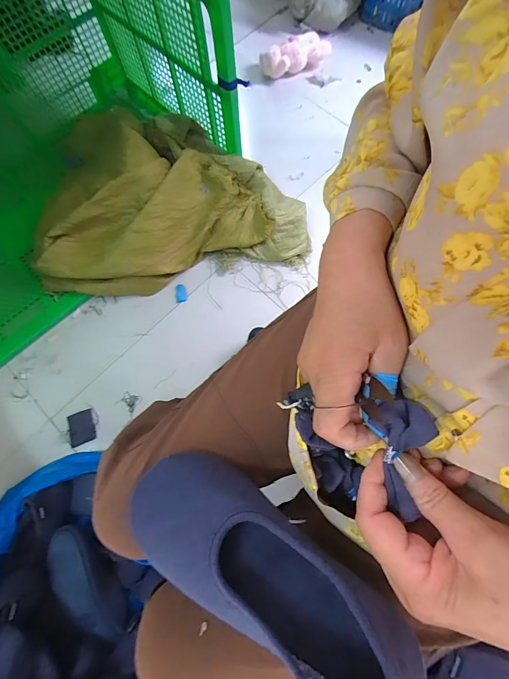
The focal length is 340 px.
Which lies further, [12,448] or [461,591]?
[12,448]

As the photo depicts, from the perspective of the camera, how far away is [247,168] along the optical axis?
0.933m

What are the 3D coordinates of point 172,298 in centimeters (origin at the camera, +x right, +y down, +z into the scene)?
(-22.4, -11.1, 91.7)

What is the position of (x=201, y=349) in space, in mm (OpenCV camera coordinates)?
(-135, 26, 861)

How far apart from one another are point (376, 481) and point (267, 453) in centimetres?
14.3

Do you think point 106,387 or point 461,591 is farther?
point 106,387

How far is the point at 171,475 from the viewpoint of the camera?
290 millimetres

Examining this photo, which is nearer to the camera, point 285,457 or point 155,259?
point 285,457

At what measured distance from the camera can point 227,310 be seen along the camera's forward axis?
89.7cm

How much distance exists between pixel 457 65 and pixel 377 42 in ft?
4.562

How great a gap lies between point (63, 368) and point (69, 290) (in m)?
0.209

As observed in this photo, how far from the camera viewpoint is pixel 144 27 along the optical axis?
0.855m

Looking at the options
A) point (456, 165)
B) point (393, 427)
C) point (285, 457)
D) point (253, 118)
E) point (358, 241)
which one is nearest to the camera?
point (456, 165)

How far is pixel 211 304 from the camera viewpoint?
0.900 m

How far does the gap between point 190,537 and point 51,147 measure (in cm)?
126.0

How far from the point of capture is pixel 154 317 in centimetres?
90.4

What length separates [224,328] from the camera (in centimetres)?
87.8

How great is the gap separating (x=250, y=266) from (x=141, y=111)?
649 mm

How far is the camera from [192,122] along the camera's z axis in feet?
3.042

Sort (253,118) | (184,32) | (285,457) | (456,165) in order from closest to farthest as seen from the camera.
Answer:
(456,165) → (285,457) → (184,32) → (253,118)

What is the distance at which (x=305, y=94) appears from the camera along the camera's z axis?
44.85 inches

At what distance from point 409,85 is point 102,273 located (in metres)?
0.785

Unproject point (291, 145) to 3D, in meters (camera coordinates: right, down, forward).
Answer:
(0.124, -0.646, 1.124)
